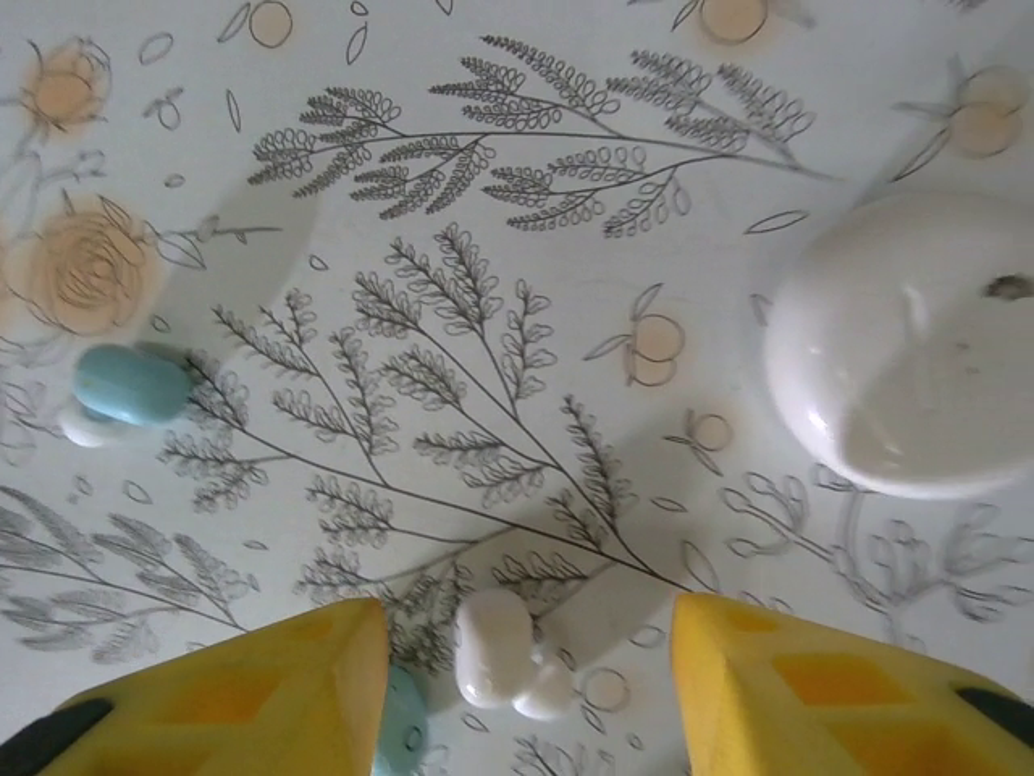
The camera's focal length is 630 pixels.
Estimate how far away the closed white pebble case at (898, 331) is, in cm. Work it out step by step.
True span ≈ 4.9 cm
Endpoints: (898, 189), (898, 495)
Span in pixels = 495 - 189 = 306 px
Depth = focal length × true span / span in pixels = 630 × 4.9 / 306 = 10.1 cm
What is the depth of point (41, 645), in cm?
14.1
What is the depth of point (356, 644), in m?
0.079
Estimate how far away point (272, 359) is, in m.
0.130
